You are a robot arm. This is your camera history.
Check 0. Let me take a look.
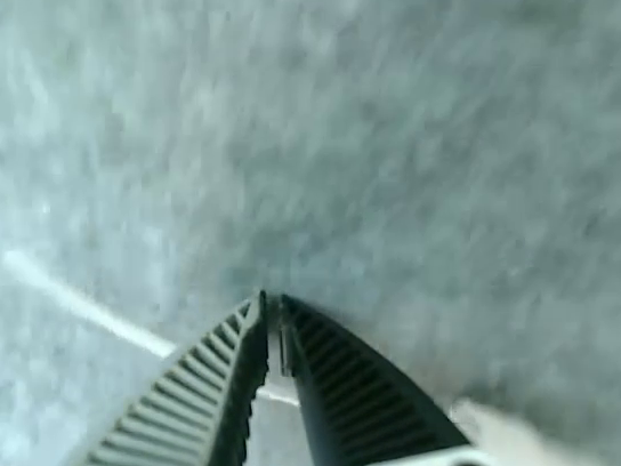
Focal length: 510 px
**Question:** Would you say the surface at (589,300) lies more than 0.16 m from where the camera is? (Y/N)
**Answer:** N.

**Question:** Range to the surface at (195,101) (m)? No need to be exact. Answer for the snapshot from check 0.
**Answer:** 0.11 m.

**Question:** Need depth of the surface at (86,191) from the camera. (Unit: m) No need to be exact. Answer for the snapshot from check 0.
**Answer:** 0.12 m.

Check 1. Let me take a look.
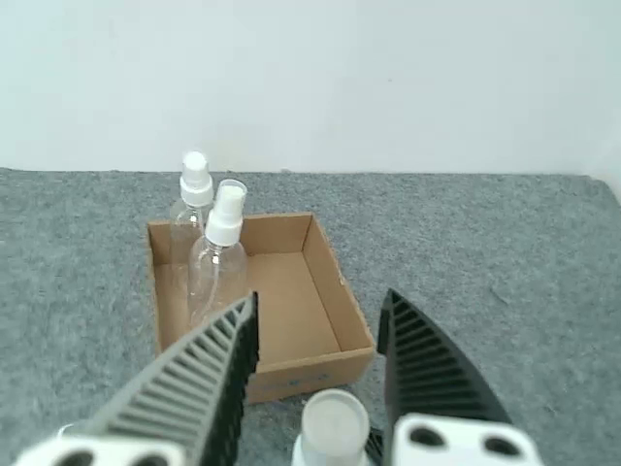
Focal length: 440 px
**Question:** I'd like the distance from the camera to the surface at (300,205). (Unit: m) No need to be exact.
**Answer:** 0.49 m.

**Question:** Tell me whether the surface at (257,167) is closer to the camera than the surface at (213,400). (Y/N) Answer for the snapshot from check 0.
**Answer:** N.

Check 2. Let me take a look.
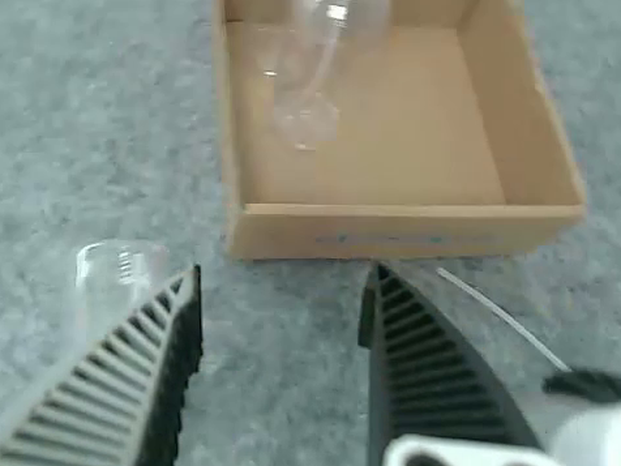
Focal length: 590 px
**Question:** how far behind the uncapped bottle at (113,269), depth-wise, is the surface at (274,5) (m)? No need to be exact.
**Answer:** 0.06 m.

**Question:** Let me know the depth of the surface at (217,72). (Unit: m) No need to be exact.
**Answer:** 0.29 m.

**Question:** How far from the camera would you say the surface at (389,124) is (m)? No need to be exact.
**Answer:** 0.32 m.

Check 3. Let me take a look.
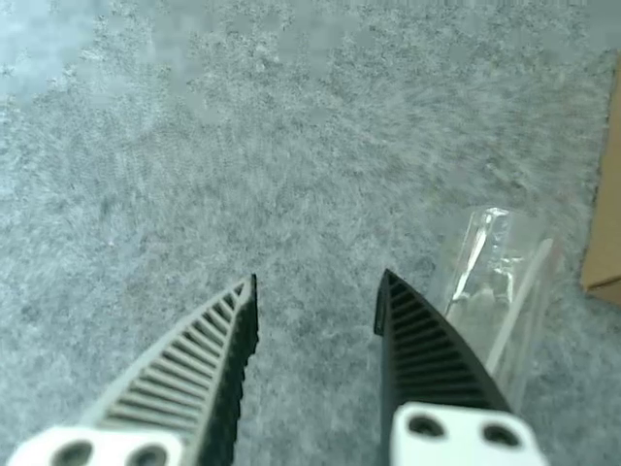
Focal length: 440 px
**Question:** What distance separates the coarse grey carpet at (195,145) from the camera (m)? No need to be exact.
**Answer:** 0.20 m.

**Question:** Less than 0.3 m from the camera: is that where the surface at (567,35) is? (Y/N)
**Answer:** Y.

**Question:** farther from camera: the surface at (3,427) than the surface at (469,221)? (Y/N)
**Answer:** N.

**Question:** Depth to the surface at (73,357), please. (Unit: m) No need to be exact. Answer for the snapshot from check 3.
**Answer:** 0.17 m.

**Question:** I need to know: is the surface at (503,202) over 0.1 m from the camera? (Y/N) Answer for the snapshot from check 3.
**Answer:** Y.

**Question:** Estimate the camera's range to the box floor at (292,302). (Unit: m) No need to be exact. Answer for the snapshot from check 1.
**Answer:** 0.40 m.

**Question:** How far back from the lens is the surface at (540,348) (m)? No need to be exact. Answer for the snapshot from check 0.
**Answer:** 0.13 m.

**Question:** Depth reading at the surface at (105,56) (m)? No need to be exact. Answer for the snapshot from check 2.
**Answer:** 0.30 m.

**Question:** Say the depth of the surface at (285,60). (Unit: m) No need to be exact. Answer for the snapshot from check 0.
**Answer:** 0.11 m.

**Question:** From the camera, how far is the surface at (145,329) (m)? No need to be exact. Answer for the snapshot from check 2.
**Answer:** 0.11 m.

